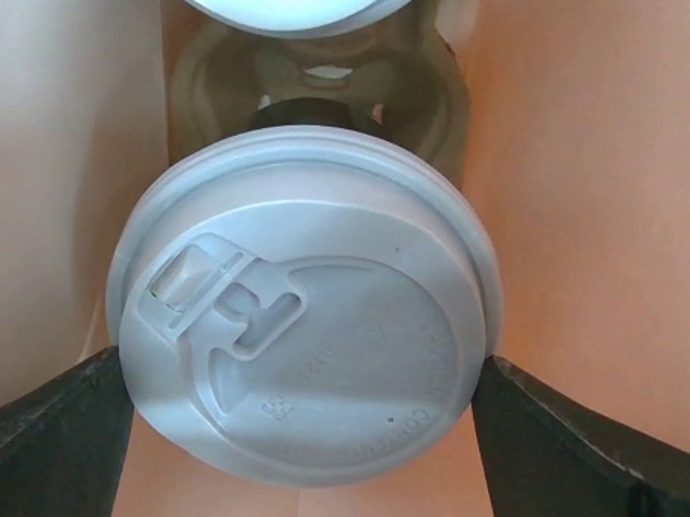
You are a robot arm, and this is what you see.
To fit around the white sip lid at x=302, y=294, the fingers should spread 8.0 centimetres.
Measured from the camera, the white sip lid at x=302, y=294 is 13.0 centimetres away.
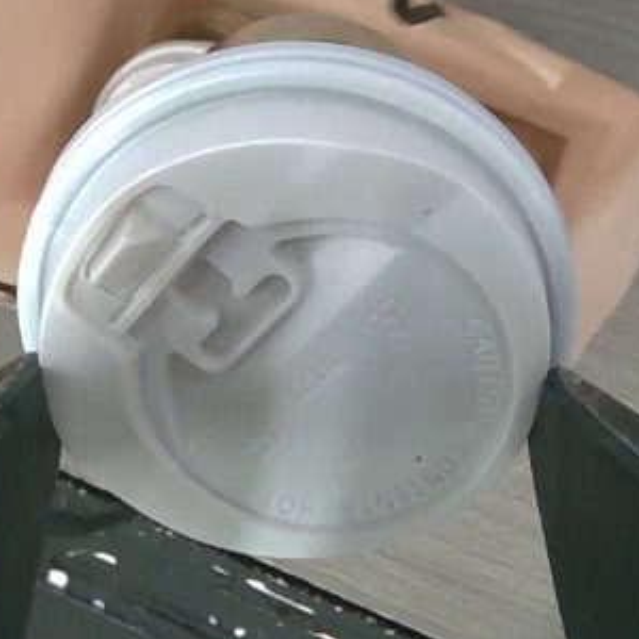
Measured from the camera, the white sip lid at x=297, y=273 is 13.0 centimetres away.
